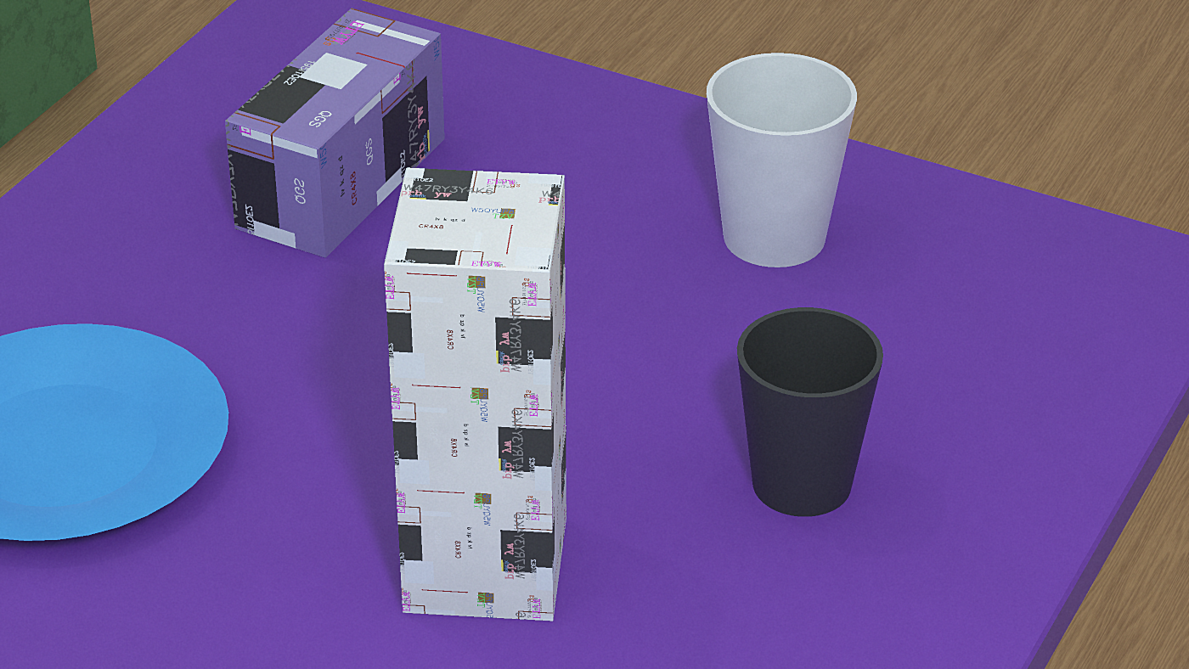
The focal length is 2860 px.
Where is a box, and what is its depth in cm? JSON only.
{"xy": [335, 132], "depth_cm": 153.9}
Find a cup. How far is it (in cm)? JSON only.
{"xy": [806, 427], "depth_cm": 135.8}
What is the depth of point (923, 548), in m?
1.39
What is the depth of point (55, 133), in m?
2.86
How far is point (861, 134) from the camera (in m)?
2.87
